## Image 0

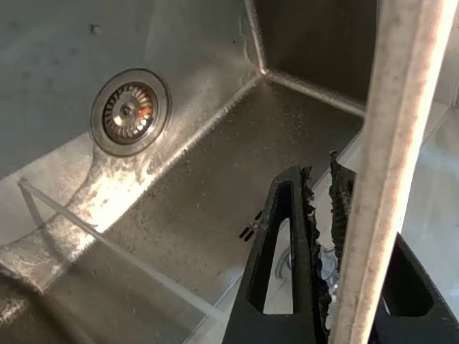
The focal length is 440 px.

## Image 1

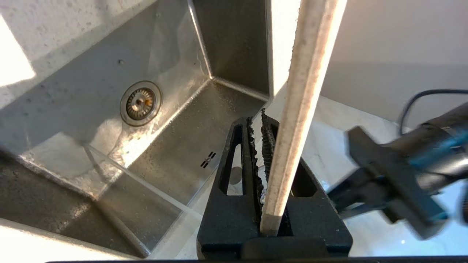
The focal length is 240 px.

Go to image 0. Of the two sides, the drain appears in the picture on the left.
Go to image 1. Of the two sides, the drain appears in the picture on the left.
